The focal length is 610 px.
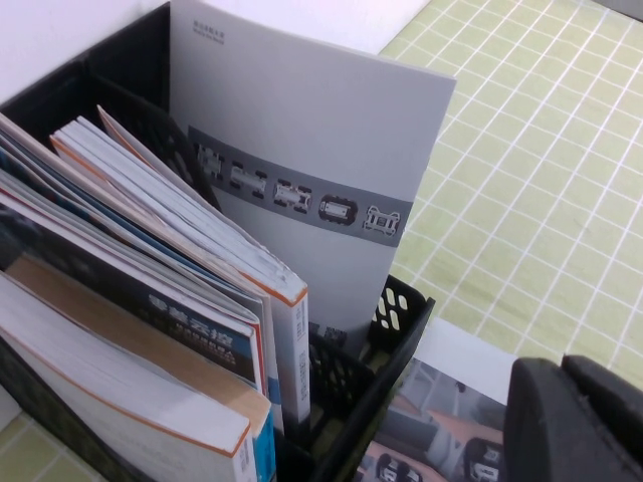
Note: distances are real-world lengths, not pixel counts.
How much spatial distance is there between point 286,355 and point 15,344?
133 millimetres

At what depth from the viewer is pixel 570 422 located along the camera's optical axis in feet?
0.290

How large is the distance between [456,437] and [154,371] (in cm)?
28.8

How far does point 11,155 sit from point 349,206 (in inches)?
9.43

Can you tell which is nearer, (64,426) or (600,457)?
(600,457)

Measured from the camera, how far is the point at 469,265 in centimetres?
66.0

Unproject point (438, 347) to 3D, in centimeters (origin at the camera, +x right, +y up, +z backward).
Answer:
(9.7, -8.6, -51.8)

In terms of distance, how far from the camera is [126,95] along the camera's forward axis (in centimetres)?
39.4

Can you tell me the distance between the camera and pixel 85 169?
360 millimetres

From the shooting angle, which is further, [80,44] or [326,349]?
[326,349]

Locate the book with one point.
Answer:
(442, 422)

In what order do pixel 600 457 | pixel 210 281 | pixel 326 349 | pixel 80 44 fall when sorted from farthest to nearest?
pixel 326 349 > pixel 80 44 > pixel 210 281 > pixel 600 457

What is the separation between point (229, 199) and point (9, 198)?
23.6cm

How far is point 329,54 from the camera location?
40.0 centimetres

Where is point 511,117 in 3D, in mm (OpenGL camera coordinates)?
(246, 168, -804)

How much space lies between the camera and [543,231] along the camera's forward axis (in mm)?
693

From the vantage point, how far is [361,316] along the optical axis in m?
0.530

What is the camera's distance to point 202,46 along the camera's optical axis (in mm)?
436
